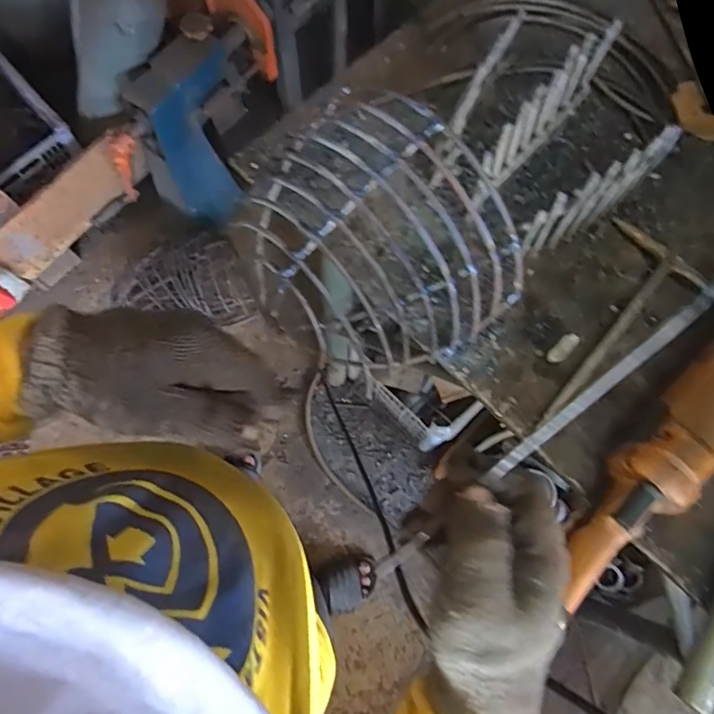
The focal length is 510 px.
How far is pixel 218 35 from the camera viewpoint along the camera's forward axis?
3.749ft

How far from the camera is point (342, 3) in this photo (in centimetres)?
116.8

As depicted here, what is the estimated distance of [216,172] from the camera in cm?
124.7

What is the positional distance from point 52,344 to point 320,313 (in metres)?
0.59

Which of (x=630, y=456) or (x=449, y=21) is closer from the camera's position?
(x=630, y=456)

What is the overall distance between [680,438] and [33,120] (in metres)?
1.60

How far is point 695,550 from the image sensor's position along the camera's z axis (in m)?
0.41

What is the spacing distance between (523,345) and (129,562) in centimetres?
35.0

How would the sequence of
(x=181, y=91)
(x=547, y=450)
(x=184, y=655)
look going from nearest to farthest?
1. (x=184, y=655)
2. (x=547, y=450)
3. (x=181, y=91)

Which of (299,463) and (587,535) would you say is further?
(299,463)

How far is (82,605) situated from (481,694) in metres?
0.20

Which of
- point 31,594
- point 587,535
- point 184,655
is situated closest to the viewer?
point 31,594

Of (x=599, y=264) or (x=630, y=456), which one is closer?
(x=630, y=456)

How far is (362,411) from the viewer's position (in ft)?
4.30

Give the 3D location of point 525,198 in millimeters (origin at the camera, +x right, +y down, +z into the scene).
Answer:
(163, -154, 496)

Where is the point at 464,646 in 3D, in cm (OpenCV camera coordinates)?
(5.3, 14.2, 25.1)

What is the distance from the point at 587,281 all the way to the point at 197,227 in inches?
44.47

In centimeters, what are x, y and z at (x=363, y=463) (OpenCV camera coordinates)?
(1.6, 26.7, 128.0)

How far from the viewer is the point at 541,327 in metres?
0.46

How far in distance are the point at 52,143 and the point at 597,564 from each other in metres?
1.37

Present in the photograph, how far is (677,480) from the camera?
1.194ft

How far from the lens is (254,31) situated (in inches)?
45.34

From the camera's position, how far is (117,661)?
0.18 m
